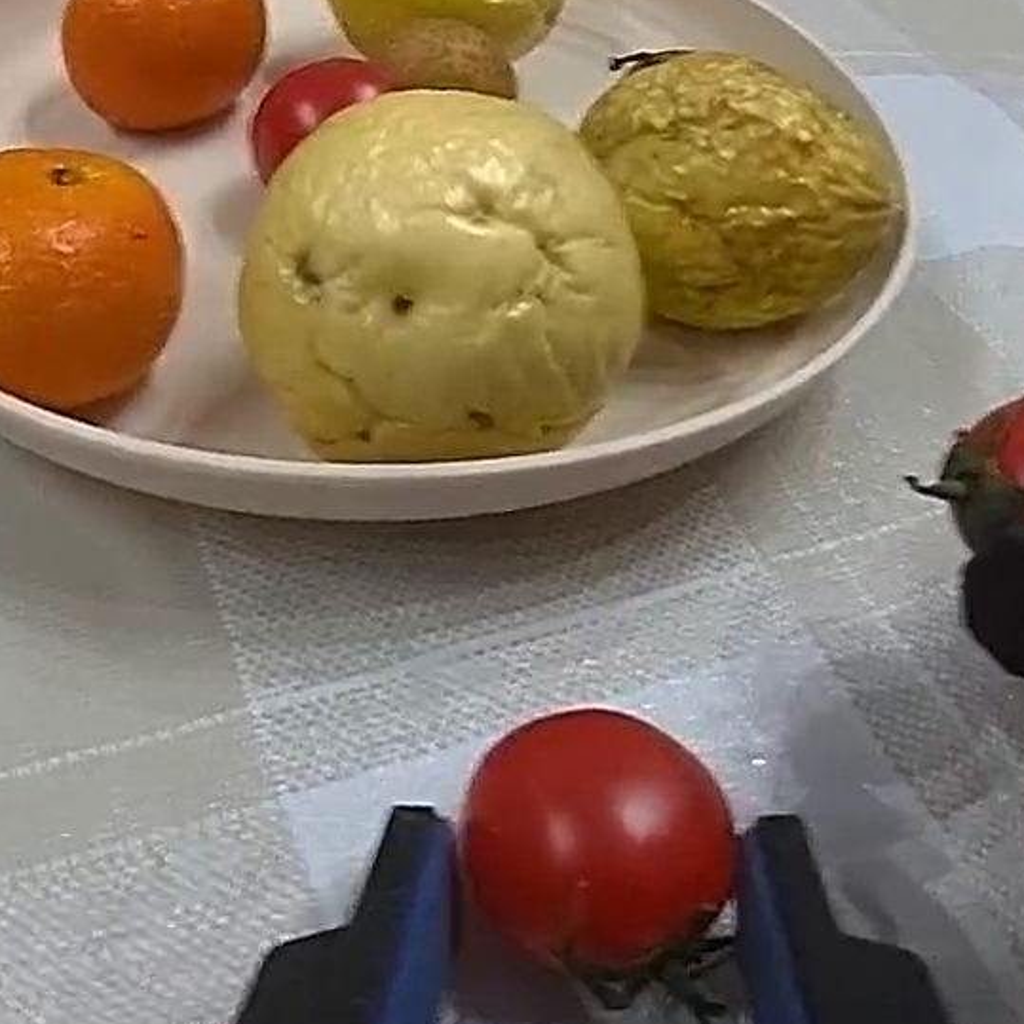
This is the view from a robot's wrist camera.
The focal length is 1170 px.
- After rotating the image a quarter turn to the right, would the pale yellow fruit seen at (437, 263) sit above or below the red tomato seen at (597, 838)?
a) below b) above
- b
- Treated as a south-up map, would the red tomato seen at (597, 838) lie to the south of the pale yellow fruit seen at (437, 263)?
a) yes b) no
- b
- If some code reports x(the red tomato seen at (597, 838)) < x(the pale yellow fruit seen at (437, 263)) for this photo, which way across the image, left or right, does its x-axis run?
a) left b) right
- a
